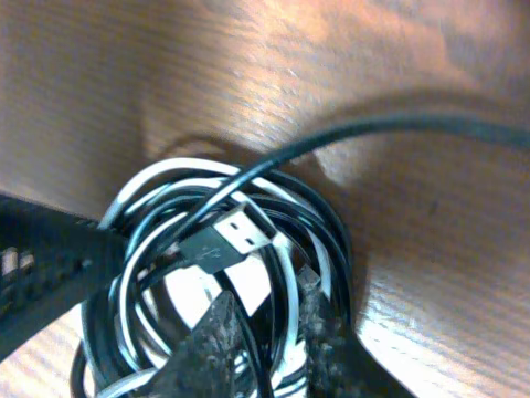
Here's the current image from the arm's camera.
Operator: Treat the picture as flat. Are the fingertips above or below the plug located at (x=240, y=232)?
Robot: Below
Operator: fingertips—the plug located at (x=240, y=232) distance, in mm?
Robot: Approximately 28 millimetres
